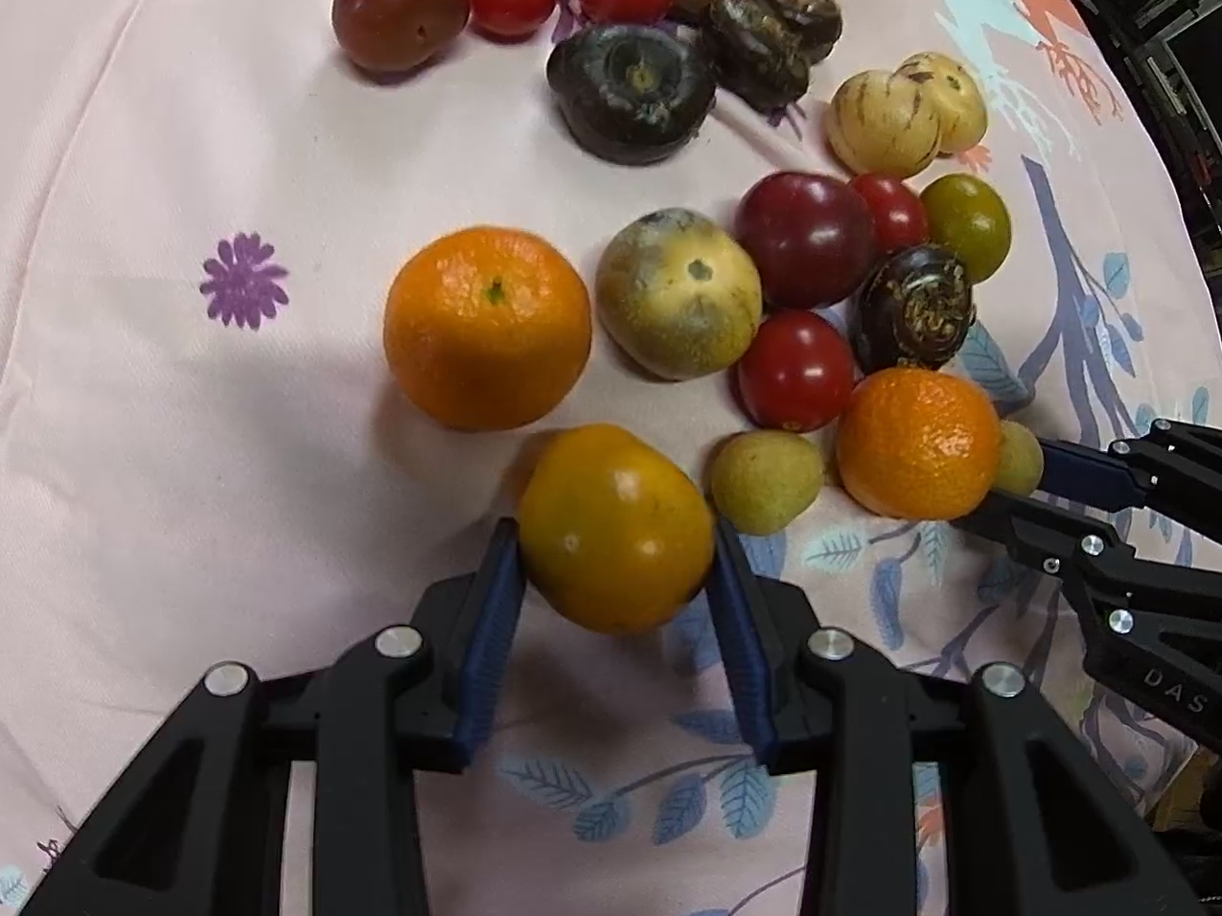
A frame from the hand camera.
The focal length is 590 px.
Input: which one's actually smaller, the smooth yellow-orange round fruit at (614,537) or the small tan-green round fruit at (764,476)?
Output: the small tan-green round fruit
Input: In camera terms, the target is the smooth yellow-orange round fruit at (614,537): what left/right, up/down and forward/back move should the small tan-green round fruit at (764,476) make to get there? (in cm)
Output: left 3 cm, down 1 cm and back 3 cm
